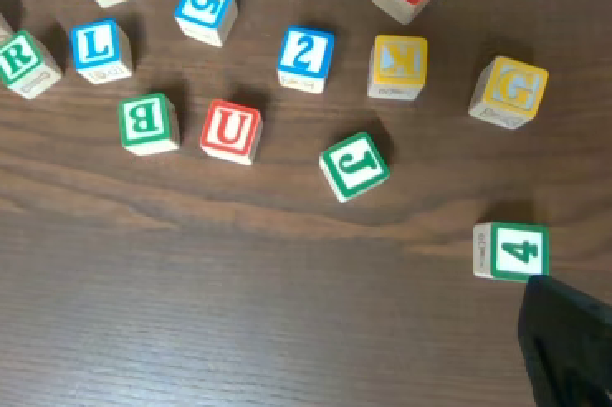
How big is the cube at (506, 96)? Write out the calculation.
Physical size ≈ 3.9 cm
Endpoints: (497, 125), (518, 62)
Apparent size = √((518 − 497)² + (125 − 62)²) = 66 px
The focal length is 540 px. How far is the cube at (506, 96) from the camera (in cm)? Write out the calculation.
Depth = focal length × physical size / apparent size = 540 × 3.9 / 66 = 31.9 cm
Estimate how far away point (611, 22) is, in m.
0.34
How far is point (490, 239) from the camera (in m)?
0.29
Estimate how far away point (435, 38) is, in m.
0.35
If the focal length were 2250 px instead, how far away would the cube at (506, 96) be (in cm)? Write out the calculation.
Depth = focal length × physical size / apparent size = 2250 × 3.9 / 66 = 133.0 cm
